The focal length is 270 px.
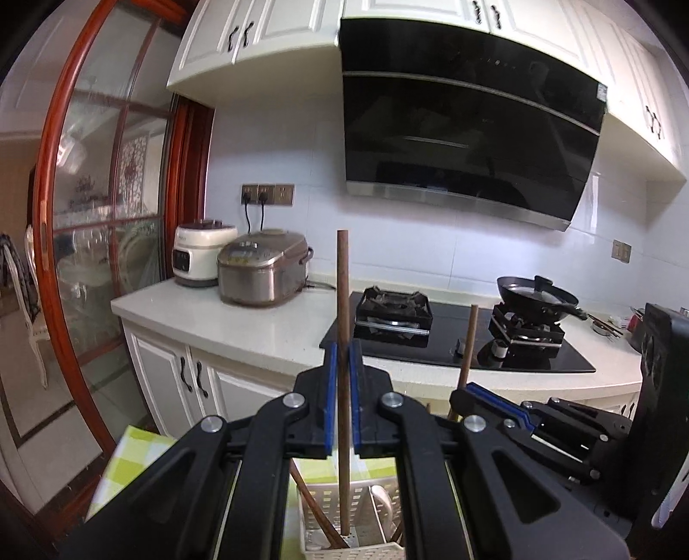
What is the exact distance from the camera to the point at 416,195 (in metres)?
0.876

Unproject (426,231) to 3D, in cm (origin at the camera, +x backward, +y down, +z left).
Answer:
(-98.5, -20.4, -32.3)

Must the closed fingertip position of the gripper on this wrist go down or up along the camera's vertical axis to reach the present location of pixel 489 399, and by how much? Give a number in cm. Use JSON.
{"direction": "down", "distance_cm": 3.7}

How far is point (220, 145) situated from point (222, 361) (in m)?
1.013

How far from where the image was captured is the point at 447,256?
0.992 metres

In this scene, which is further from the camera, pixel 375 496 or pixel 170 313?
pixel 170 313

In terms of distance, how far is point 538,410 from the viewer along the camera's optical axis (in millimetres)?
117

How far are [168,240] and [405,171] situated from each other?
3.574 feet

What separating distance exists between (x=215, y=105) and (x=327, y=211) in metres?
0.809

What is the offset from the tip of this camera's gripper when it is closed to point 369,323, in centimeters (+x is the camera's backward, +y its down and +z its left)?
(-58.8, 7.4, -7.1)

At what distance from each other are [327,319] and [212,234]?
532mm

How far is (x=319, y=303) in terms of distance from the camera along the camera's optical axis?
87.3cm

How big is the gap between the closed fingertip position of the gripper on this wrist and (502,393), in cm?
51.3

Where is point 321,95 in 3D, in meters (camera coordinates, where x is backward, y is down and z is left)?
(-0.916, -0.795, 0.094)

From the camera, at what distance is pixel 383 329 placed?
707 millimetres

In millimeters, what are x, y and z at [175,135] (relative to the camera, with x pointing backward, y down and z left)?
(-931, -707, 796)

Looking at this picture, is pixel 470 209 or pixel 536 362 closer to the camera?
pixel 536 362

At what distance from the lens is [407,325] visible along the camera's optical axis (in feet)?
2.325

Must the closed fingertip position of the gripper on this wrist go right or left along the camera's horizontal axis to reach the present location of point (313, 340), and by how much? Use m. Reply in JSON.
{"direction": "left", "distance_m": 0.071}

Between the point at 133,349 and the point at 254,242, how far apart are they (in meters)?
0.609

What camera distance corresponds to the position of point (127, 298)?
727 millimetres

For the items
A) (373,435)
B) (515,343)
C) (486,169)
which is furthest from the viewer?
(486,169)

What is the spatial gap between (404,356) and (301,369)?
23.4 cm

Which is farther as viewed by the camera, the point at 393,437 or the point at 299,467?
the point at 299,467

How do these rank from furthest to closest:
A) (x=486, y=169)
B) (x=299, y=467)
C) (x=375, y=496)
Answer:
(x=486, y=169)
(x=299, y=467)
(x=375, y=496)

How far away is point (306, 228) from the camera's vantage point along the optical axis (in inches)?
42.52

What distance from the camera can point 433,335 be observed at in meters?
0.692
